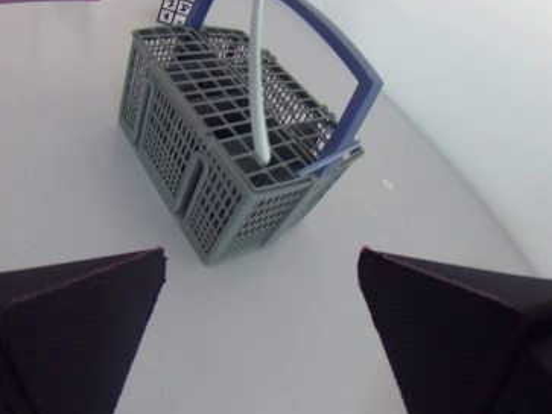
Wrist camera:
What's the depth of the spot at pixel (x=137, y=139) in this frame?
About 34.6 centimeters
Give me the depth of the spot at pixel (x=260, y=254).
About 35.2 centimeters
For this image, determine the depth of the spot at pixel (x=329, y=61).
About 74.9 centimeters
